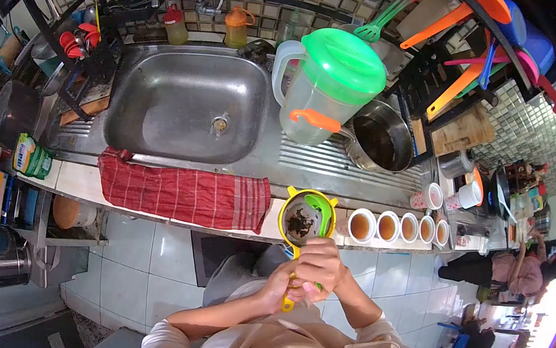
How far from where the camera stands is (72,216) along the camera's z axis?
28.23 inches

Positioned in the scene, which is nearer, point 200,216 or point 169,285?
point 200,216

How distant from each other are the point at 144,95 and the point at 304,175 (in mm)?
582

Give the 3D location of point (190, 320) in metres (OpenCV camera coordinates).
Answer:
(-0.149, 0.255, 0.287)

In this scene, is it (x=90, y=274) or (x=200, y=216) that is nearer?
(x=200, y=216)

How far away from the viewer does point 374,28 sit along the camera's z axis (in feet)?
0.863

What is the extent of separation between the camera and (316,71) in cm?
31.6

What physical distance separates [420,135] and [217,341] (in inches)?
25.23

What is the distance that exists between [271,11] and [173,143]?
0.502 metres

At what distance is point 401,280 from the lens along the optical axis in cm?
142.0

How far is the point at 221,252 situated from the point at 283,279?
996 millimetres

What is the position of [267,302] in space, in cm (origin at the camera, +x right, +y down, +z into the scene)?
(-1.3, 19.3, 28.0)

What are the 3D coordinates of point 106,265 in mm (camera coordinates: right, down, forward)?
(-1181, 619, 1025)

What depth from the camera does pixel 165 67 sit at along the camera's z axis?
0.608m

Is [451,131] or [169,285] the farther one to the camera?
[169,285]

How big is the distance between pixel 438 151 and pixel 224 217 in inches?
21.53

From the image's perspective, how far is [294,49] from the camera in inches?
11.88

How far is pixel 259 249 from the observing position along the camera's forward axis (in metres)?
1.150

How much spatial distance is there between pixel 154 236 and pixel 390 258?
1.755 metres

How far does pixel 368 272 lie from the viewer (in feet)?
4.640

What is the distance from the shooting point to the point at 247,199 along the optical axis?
45.5 centimetres
